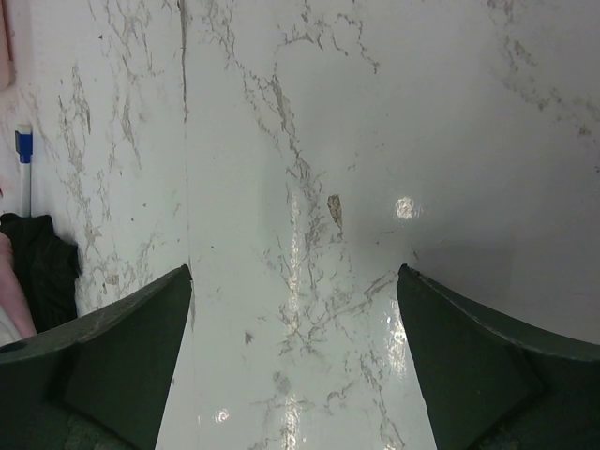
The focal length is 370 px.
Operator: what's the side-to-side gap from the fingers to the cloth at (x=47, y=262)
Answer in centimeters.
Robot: 23.5 centimeters left
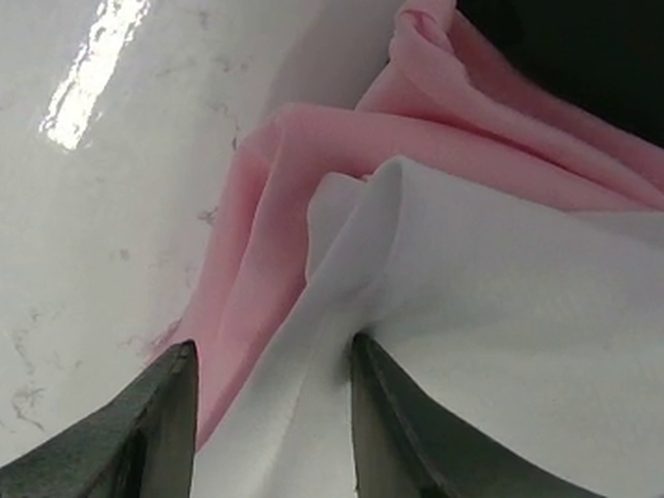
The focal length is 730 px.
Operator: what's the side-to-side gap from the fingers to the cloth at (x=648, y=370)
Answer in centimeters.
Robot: 7.2 centimeters right
